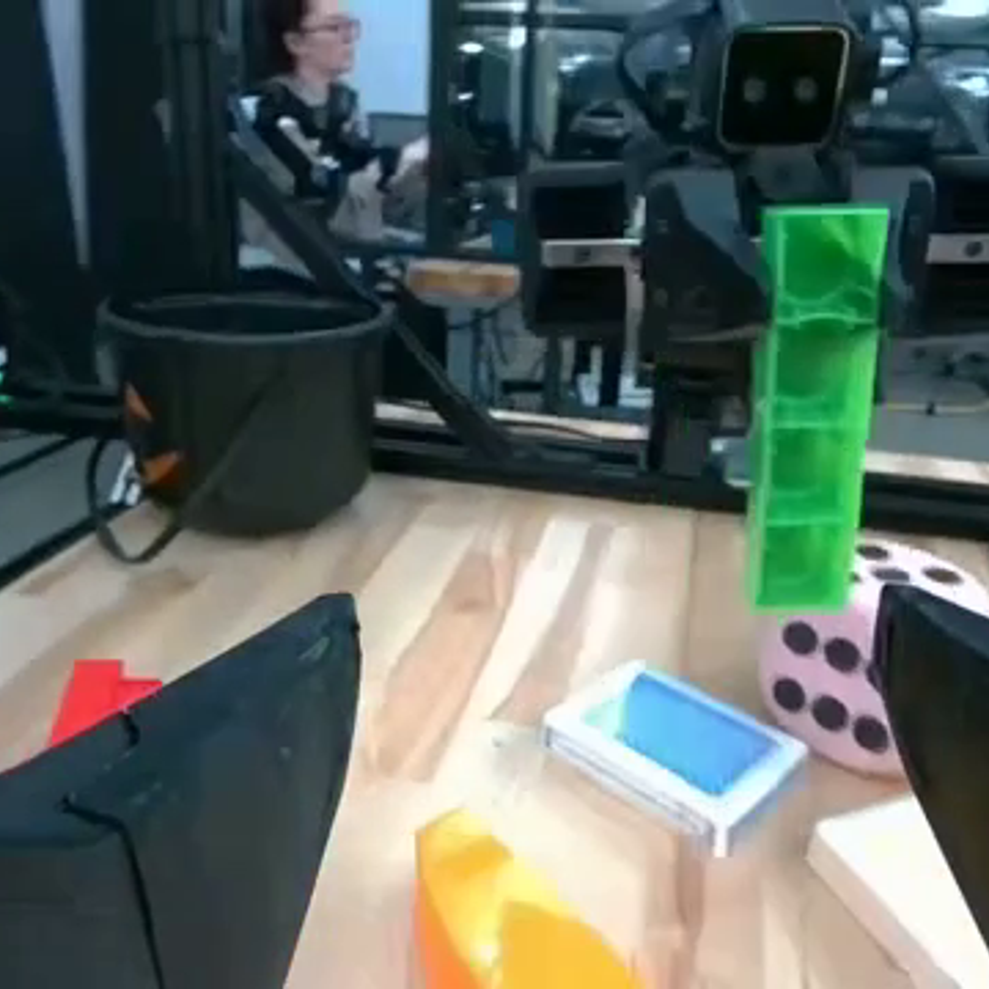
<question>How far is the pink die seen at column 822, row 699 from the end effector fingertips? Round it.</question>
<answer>30 cm.</answer>
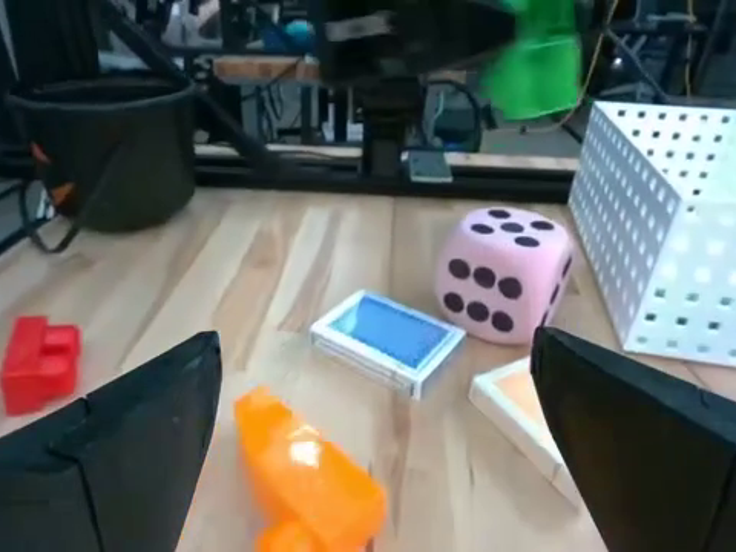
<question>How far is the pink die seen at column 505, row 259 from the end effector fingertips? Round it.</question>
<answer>25 cm.</answer>
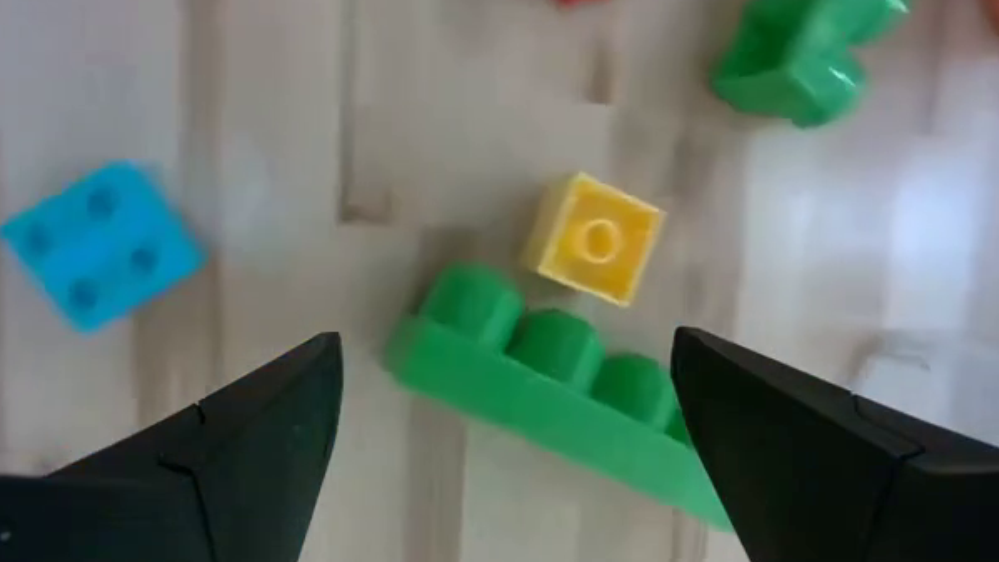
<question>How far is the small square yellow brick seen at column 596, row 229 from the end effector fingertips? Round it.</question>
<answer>7 cm.</answer>
